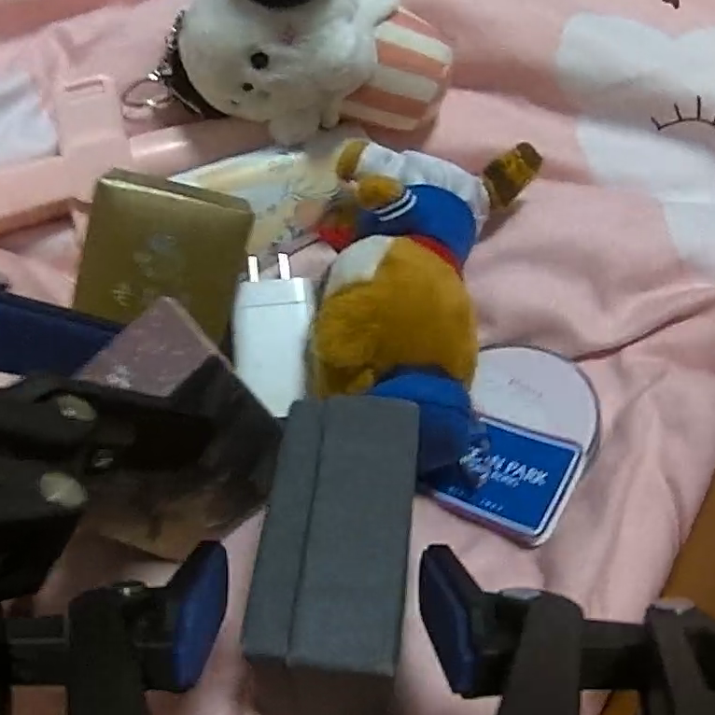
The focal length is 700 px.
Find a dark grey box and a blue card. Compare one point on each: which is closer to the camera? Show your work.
Dark grey box: pixel (335, 538), depth ≈ 14.2 cm
Blue card: pixel (511, 486), depth ≈ 23.7 cm
Depths: 14.2 < 23.7
Answer: dark grey box
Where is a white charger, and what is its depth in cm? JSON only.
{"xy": [274, 337], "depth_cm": 26.9}
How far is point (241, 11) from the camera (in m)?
0.237
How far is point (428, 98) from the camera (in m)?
0.278
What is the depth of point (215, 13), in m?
0.241
